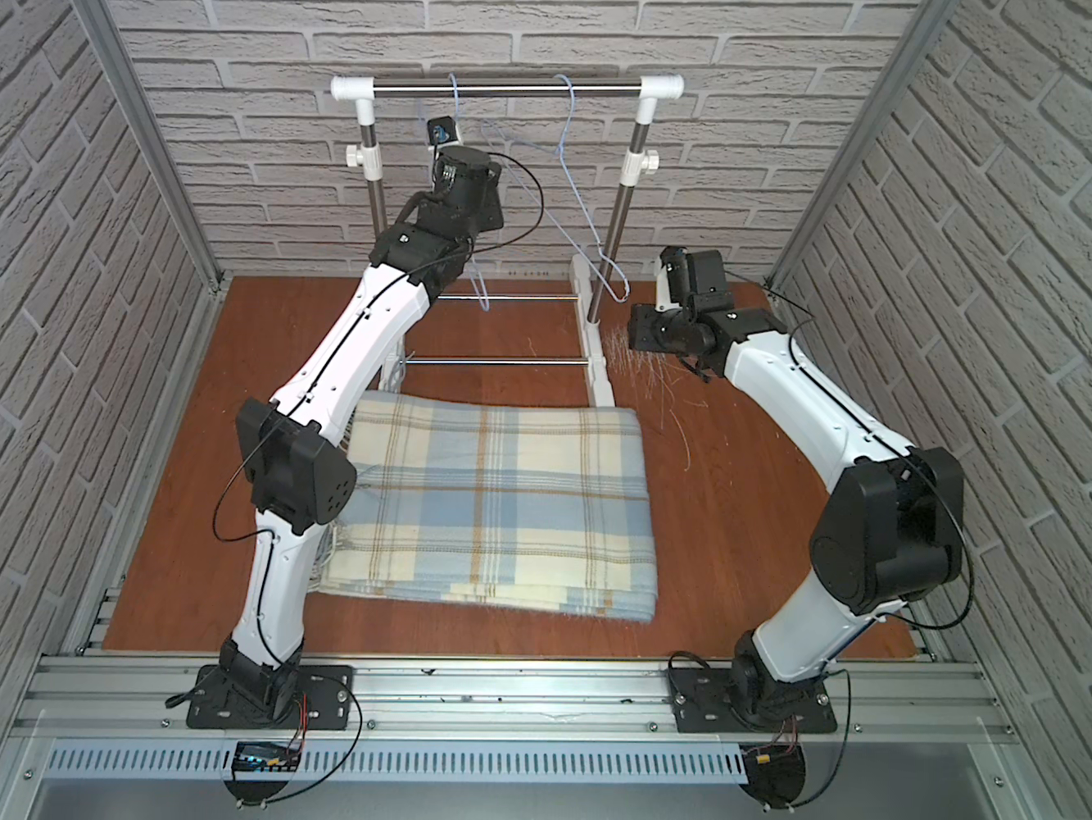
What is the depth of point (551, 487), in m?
0.893
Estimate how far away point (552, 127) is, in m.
1.011
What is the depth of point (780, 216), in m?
1.146
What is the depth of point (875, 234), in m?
0.977
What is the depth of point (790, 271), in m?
1.222
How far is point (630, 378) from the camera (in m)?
1.076
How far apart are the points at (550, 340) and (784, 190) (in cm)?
51.5
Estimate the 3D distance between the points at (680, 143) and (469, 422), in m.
0.603
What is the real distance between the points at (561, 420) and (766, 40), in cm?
65.8
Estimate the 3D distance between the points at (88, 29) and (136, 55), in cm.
7.1
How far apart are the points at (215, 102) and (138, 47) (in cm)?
12.5
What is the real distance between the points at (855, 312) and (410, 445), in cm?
79.7
